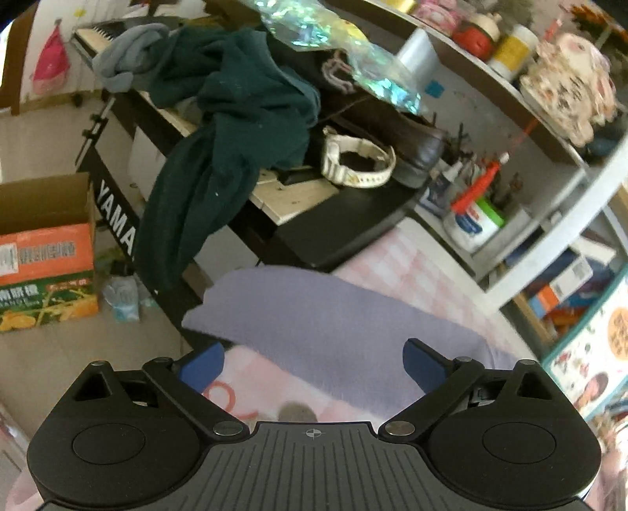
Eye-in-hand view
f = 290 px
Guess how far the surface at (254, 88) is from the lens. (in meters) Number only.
0.216
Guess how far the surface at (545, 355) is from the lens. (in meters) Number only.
0.416
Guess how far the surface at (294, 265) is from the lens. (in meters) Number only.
0.242
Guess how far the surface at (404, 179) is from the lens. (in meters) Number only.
0.358
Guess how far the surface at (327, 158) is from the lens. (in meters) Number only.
0.300
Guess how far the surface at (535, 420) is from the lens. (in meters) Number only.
0.051
